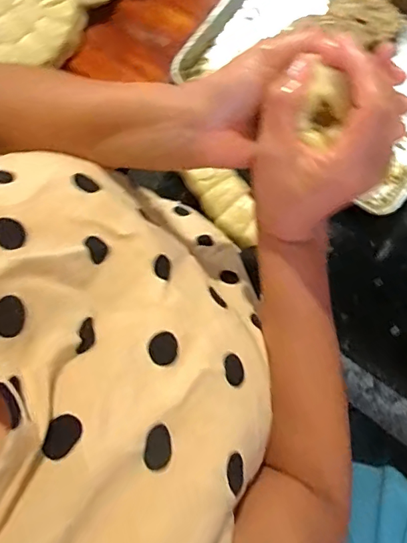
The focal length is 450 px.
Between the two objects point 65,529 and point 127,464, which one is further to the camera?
point 127,464

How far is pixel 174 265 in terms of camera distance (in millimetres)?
319

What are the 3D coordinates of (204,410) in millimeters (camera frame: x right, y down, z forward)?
(3, 71, 272)

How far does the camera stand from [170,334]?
0.940 feet

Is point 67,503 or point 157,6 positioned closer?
point 67,503

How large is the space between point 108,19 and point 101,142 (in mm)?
511

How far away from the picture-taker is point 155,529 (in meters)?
0.23

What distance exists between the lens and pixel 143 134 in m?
0.30

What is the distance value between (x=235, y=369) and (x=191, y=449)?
0.06 metres

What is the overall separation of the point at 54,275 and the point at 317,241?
0.555ft

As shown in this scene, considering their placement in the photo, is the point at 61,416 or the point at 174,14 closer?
the point at 61,416

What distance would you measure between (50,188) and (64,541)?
0.18 m

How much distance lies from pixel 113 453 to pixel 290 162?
0.17 m

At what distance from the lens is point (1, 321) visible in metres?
0.24

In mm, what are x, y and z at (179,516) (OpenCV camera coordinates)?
(-8, 104, 237)

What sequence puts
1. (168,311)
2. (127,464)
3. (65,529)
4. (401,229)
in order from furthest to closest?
(401,229) → (168,311) → (127,464) → (65,529)

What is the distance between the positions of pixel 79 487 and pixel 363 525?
56.9cm

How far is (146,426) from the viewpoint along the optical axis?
247 millimetres

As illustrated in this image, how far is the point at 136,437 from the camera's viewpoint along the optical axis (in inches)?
9.53

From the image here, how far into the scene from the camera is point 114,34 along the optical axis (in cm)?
70.2

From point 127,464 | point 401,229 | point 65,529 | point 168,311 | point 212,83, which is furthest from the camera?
point 401,229

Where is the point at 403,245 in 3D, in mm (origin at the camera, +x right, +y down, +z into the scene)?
(300, -42, 655)

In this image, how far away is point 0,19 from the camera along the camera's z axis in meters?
0.67
